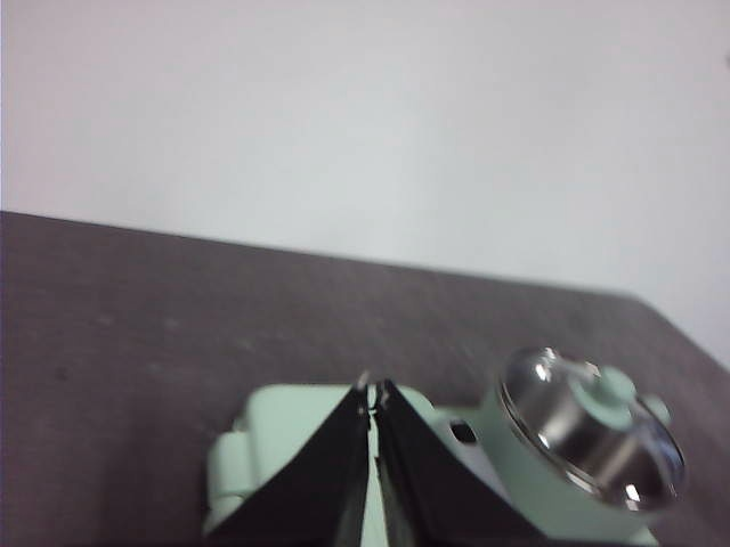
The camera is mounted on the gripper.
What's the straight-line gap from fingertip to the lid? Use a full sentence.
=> Measured at the fingertips, my distance to the lid is 14.8 inches.
